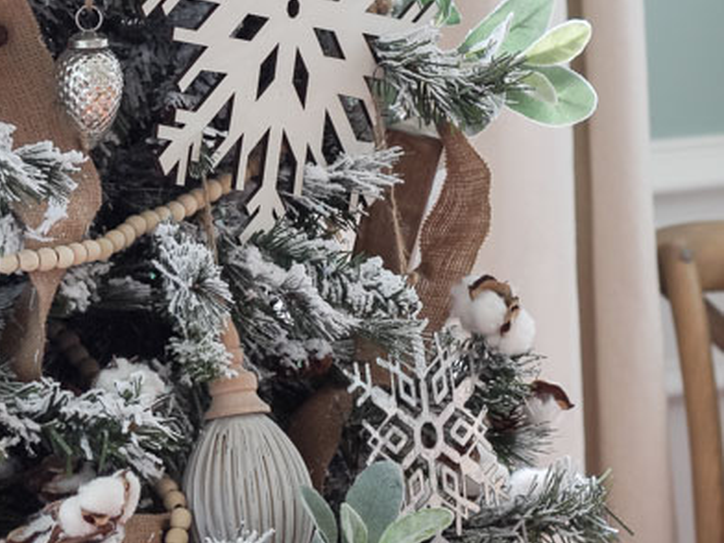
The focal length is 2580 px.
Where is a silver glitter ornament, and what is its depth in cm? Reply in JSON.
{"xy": [91, 78], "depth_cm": 146.3}
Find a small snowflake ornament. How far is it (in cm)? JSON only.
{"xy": [285, 12], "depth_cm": 159.0}
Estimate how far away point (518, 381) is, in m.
1.722
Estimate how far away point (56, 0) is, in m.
1.560
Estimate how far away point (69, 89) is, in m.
1.471
